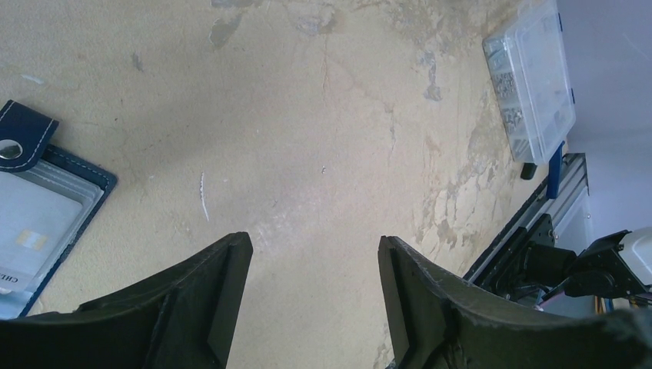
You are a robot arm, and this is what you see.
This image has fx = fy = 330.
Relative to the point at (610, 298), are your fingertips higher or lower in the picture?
In the picture, the fingertips appear higher than the point at (610, 298).
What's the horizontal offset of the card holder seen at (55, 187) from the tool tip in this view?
Looks like 0.144 m left.
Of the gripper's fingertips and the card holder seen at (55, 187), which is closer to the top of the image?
The card holder seen at (55, 187) is nearer the top of the image than the gripper's fingertips.
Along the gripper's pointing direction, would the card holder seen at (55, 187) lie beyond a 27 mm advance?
Yep
